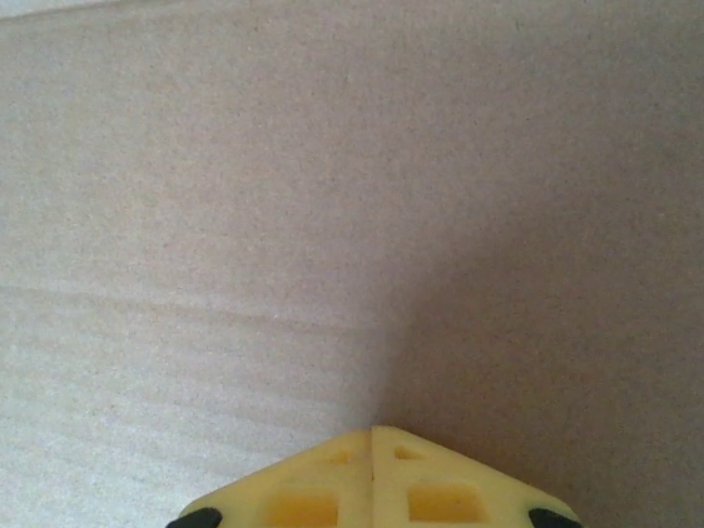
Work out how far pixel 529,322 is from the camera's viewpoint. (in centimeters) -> 8.4 centimeters
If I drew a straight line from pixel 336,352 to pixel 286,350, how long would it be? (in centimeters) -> 1.1 centimeters
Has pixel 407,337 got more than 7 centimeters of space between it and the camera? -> yes
